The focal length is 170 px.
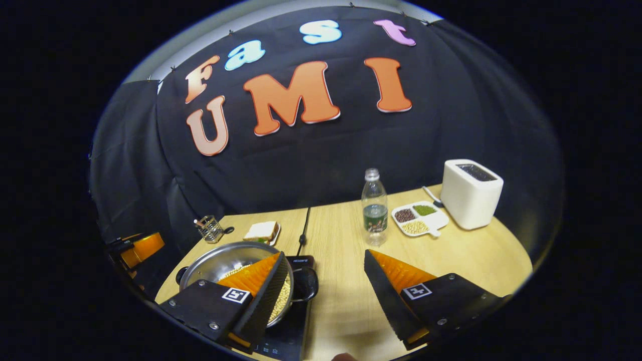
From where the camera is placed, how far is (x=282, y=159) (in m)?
0.62

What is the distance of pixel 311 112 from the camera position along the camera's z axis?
0.55 meters

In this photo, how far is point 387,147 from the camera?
596mm

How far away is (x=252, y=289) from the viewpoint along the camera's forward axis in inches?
3.00

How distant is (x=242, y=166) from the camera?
2.028 feet

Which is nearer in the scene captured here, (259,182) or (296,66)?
(296,66)

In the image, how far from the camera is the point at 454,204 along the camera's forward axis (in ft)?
1.11

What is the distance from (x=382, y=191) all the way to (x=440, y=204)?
29.4 centimetres

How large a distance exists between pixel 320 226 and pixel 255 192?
35.5 cm

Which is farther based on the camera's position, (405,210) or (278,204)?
(278,204)

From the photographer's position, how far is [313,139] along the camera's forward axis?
1.951 feet

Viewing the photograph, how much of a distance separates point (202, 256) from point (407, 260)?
48.0 cm

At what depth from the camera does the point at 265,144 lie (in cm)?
58.8

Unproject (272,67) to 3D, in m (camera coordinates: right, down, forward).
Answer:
(-0.195, -0.527, 0.443)

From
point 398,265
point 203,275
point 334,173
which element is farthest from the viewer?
point 334,173

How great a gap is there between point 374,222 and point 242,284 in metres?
0.31

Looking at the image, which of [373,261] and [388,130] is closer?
[373,261]

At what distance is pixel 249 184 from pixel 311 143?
34.1cm

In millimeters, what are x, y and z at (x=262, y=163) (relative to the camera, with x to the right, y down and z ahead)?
(-244, -99, 622)

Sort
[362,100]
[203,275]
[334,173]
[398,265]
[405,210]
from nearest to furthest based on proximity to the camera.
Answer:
[398,265] → [203,275] → [405,210] → [362,100] → [334,173]

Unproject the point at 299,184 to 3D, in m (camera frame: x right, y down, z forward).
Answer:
(-0.095, -0.003, 0.674)

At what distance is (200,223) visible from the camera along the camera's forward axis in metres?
0.45

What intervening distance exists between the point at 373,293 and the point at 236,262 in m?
0.31
